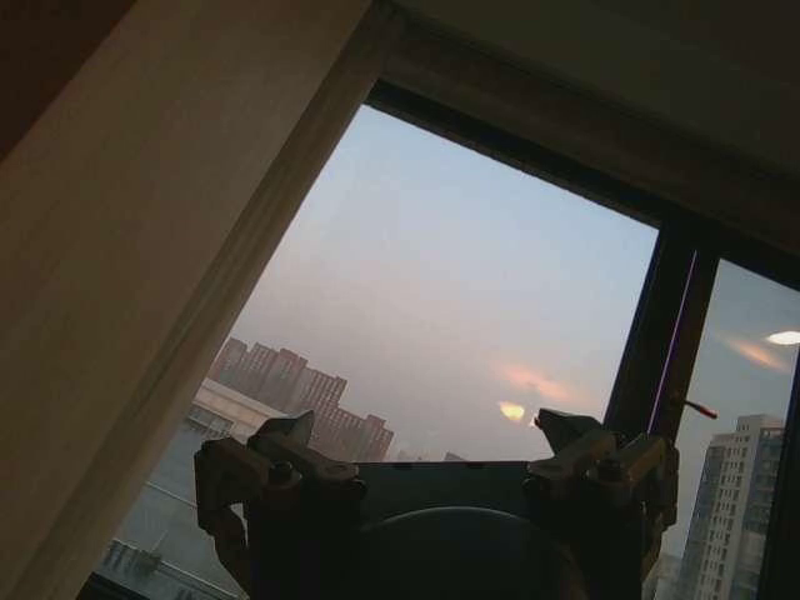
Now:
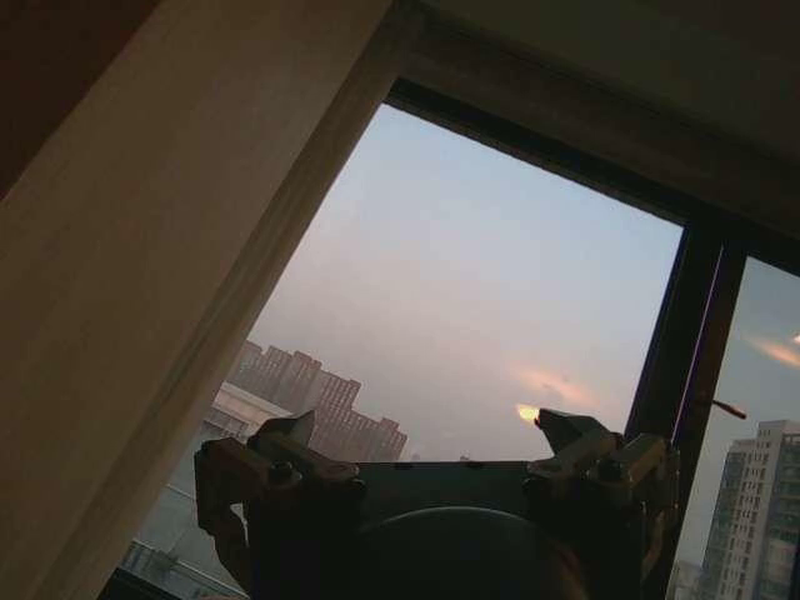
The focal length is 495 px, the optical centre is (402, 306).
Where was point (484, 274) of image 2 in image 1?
[465, 273]
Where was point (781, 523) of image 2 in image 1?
[759, 515]
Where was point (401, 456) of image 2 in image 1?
[388, 454]
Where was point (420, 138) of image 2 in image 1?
[402, 139]
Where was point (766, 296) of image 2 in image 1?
[740, 295]
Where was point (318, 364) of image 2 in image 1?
[303, 361]
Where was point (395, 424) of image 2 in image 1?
[381, 421]
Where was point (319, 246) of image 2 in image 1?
[302, 246]
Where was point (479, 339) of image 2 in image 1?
[461, 337]
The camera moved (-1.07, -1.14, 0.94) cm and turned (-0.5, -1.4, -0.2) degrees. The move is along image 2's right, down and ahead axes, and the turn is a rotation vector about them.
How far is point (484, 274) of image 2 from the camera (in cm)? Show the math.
Same point in image 1: (465, 273)
Lens distortion: small
With the camera's turn undone = (465, 273) rotated by (0.5, 1.4, 0.2) degrees = (477, 269)
Shift in x = 477 - 484 = -7 px, too small to triangulate
Estimated depth ≈ 103.5 cm
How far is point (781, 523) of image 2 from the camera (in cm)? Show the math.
Same point in image 1: (759, 515)
Lens distortion: small
With the camera's turn undone = (759, 515) rotated by (0.5, 1.4, 0.2) degrees = (776, 515)
Shift in y = 515 - 523 = -8 px, too small to triangulate
Estimated depth ≈ 95.4 cm
